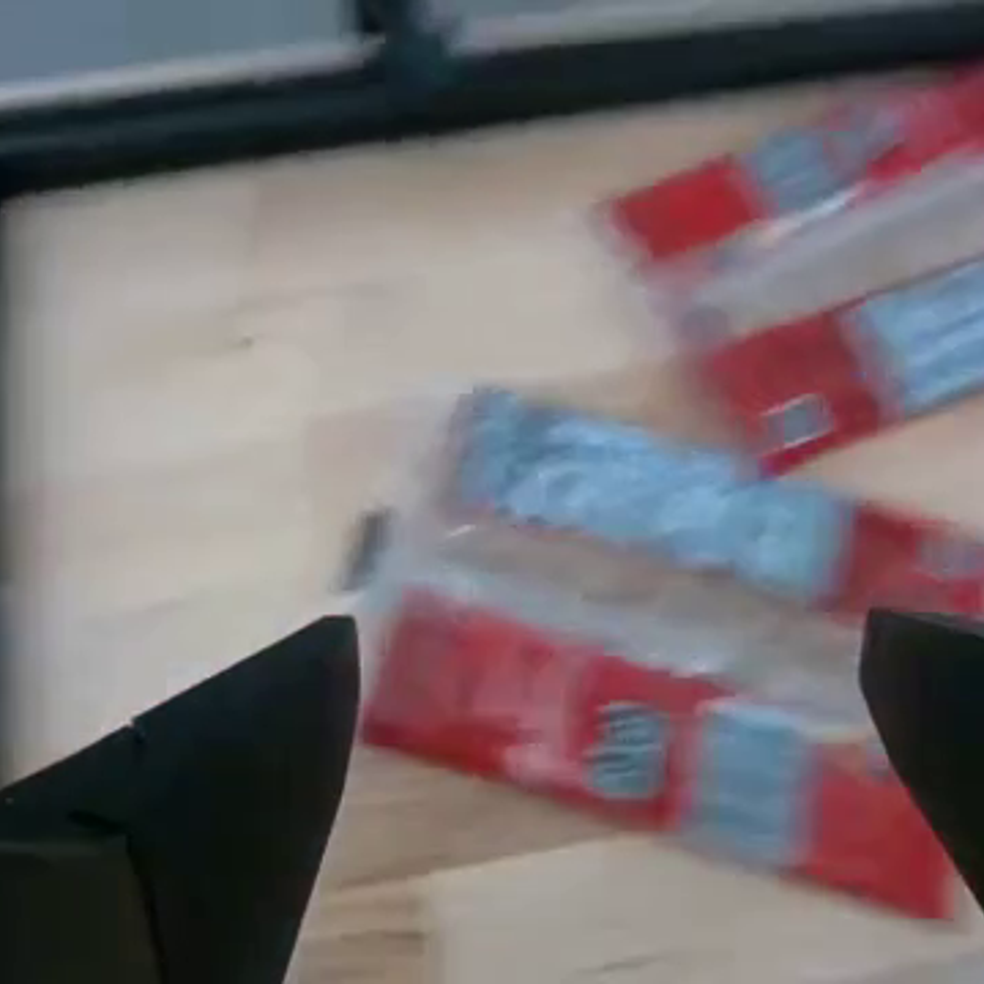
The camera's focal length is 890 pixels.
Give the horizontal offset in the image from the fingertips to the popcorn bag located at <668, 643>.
32 mm to the right
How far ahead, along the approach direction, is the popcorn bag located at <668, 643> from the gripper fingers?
137 mm
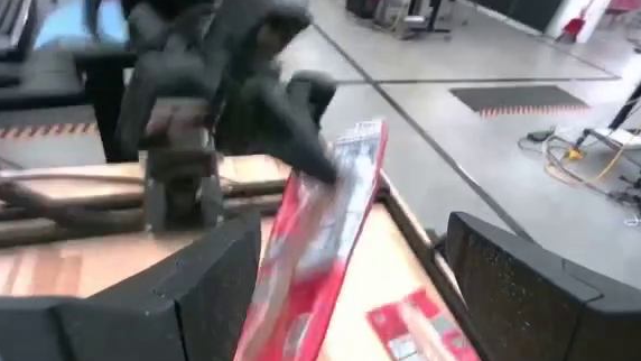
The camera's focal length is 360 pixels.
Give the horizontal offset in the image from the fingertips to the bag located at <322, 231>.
9 mm to the left
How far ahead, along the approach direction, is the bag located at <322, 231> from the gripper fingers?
69 mm
